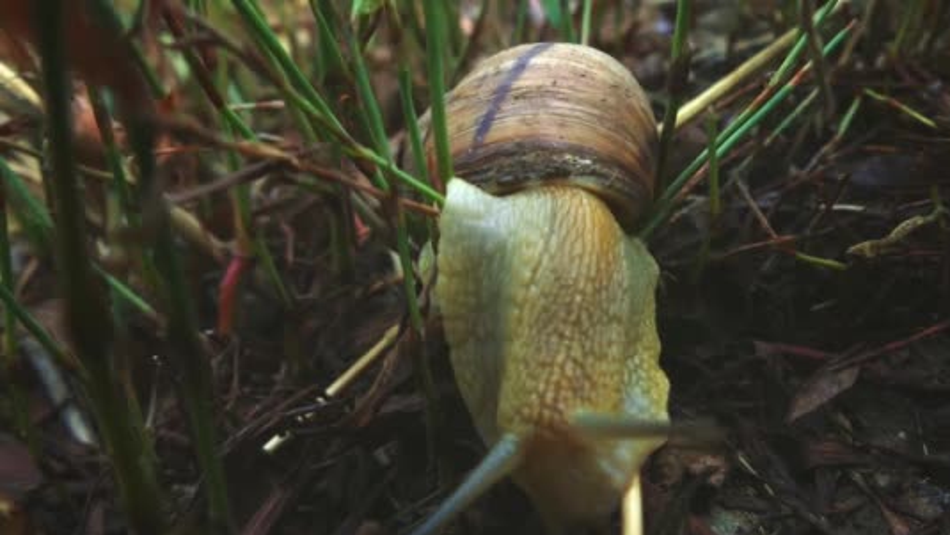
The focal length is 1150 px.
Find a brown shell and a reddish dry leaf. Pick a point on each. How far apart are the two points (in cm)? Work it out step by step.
Brown shell: at (554, 125), depth ≈ 18.9 cm
Reddish dry leaf: at (821, 390), depth ≈ 19.1 cm
Difference across the image ≈ 6.2 cm
Depth difference = 19.1 - 18.9 = 0.2 cm
Straight-line distance = √(difference across the image² + depth difference²) = √(6.2² + 0.2²) = 6.2 cm
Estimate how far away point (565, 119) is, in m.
0.189
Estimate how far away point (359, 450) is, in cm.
19.2
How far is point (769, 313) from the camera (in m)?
0.203
